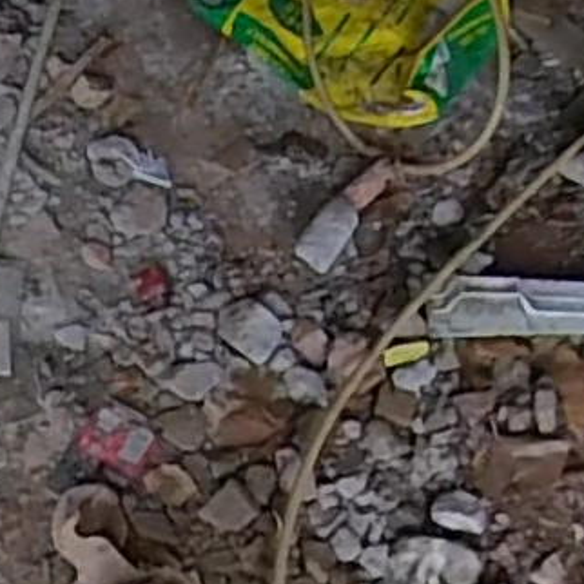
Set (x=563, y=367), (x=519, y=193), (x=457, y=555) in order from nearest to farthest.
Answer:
(x=457, y=555), (x=563, y=367), (x=519, y=193)

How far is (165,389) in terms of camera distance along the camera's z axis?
1.49 meters

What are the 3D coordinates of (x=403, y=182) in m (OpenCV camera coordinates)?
(0.181, -0.179, 1.742)

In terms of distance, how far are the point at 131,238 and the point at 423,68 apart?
23.92 inches

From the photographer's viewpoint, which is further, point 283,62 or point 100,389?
point 283,62

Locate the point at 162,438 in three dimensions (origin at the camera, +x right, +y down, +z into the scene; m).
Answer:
(-0.177, 0.199, 1.445)

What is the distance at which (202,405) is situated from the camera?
147.0 cm

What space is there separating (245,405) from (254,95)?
619 mm

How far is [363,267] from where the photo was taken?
165.2cm

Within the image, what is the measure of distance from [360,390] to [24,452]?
474 millimetres

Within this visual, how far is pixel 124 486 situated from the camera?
4.607 ft

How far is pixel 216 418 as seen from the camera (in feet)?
4.80

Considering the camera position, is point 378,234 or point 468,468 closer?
point 468,468

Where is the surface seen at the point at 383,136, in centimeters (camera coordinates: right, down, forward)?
(15.5, -26.4, 181.1)

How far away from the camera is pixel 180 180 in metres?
1.71

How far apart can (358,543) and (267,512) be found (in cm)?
12.3

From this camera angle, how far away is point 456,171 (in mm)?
1768

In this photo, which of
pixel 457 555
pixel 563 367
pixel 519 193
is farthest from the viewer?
pixel 519 193

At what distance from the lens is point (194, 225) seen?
166.7cm

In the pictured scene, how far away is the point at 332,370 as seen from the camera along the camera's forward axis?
1535 millimetres

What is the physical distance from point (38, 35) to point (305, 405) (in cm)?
81.5

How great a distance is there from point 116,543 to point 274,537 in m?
0.20

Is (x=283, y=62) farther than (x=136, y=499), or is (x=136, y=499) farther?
(x=283, y=62)
